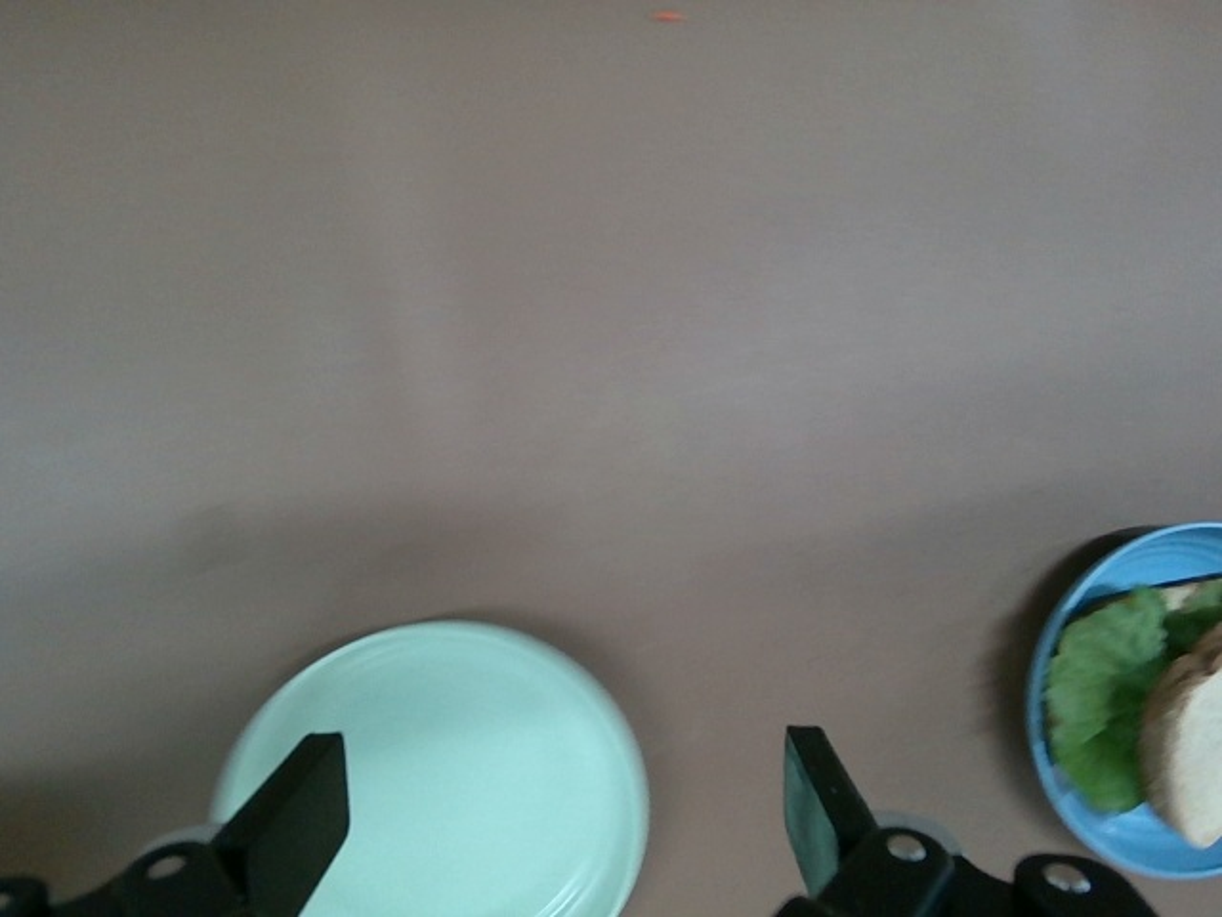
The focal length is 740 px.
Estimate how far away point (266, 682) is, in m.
0.37
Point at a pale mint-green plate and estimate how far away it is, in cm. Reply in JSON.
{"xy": [499, 793], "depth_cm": 37.3}
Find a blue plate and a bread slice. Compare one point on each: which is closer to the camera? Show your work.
Blue plate: pixel (1135, 839), depth ≈ 41.1 cm
Bread slice: pixel (1180, 725), depth ≈ 35.4 cm
Comparison: 35.4 < 41.1
Closer: bread slice
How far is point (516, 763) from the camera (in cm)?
37.3
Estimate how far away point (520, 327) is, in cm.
37.6
